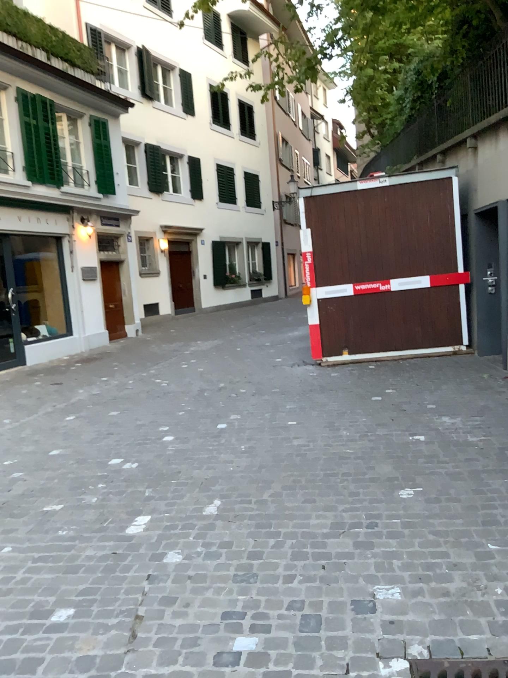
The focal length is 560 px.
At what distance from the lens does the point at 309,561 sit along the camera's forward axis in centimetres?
262

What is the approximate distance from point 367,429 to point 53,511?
98.7 inches

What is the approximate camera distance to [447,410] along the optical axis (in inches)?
193

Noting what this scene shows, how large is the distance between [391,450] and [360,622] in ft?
6.67

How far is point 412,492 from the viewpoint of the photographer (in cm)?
329

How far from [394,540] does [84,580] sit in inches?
58.6

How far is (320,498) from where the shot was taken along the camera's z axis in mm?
3352

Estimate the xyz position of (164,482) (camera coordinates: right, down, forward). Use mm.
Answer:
(-613, 1037, 3889)

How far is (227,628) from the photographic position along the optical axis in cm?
219

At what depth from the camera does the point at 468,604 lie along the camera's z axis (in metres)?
2.23

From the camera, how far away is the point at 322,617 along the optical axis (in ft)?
7.25

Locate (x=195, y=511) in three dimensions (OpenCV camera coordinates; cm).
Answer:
(-34, 106, 333)

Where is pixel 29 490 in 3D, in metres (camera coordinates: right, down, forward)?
(-1.59, 1.12, 4.00)

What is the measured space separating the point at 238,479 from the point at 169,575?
123 cm

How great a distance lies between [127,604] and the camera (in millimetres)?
2412

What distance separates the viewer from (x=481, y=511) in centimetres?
297
